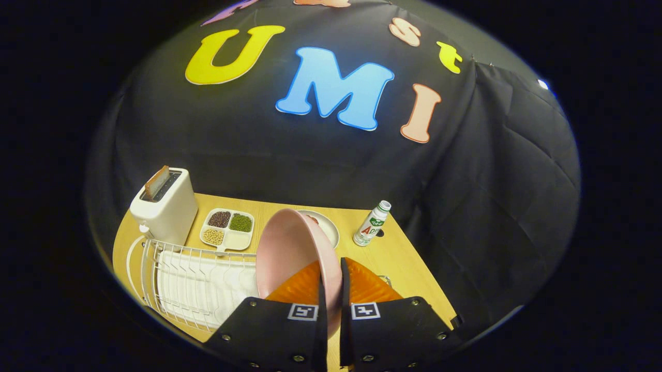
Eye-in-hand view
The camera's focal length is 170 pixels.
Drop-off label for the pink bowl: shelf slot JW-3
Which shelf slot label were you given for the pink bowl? JW-3
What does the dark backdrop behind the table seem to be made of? Black fabric
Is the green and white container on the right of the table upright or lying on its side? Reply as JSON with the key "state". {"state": "upright"}
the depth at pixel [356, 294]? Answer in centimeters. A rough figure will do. Measured from the camera, pixel [356, 294] is 8 centimeters away.
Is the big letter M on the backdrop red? No, it's blue.
